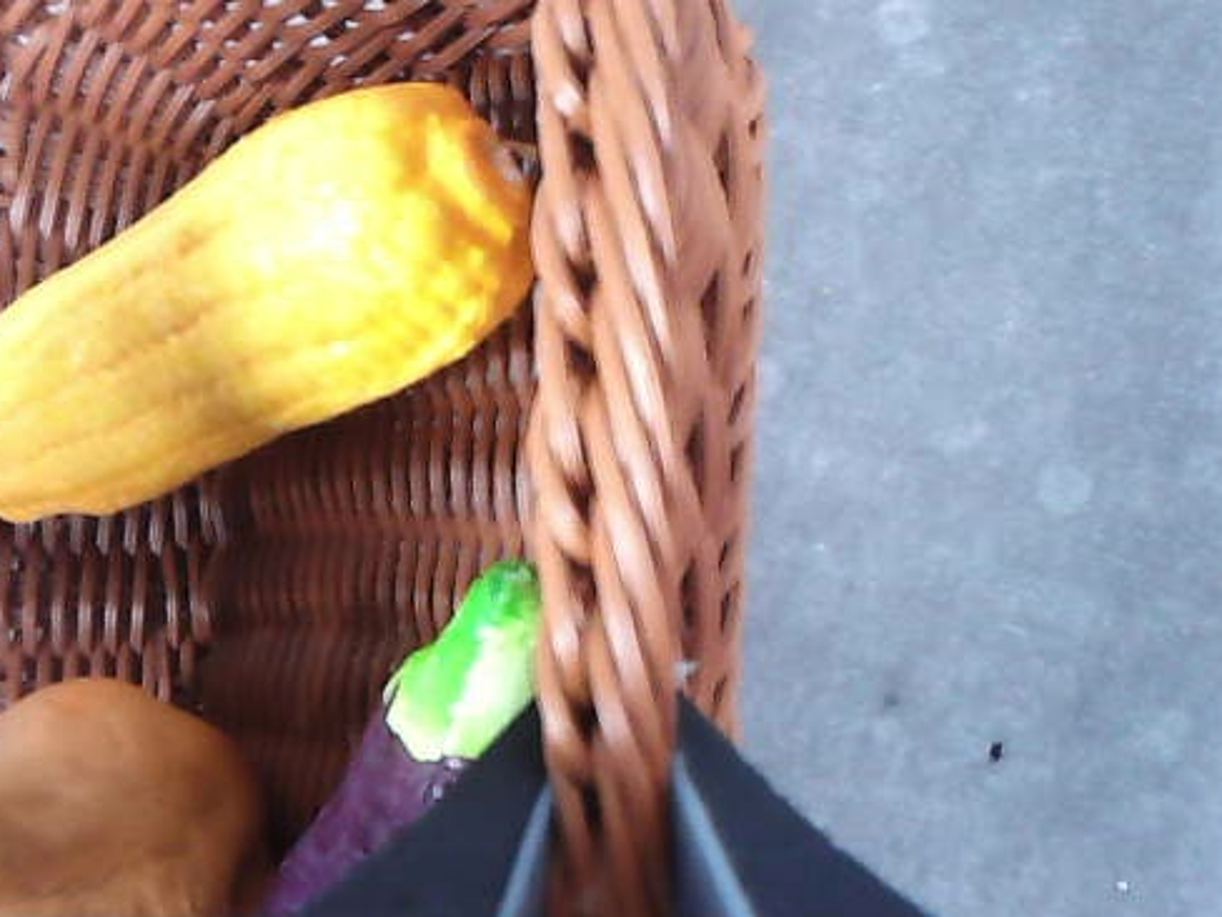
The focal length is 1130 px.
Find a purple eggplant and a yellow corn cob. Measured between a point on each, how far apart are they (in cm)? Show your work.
Purple eggplant: at (366, 813), depth ≈ 16.1 cm
Yellow corn cob: at (229, 301), depth ≈ 16.7 cm
Gap across the image ≈ 7.7 cm
Depth gap = 16.7 - 16.1 = 0.6 cm
Straight-line distance = √(gap across the image² + depth gap²) = √(7.7² + 0.6²) = 7.7 cm
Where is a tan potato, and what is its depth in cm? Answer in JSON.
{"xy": [91, 803], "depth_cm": 18.2}
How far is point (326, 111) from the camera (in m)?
0.17
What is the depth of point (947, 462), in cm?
26.0
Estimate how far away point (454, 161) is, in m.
0.16
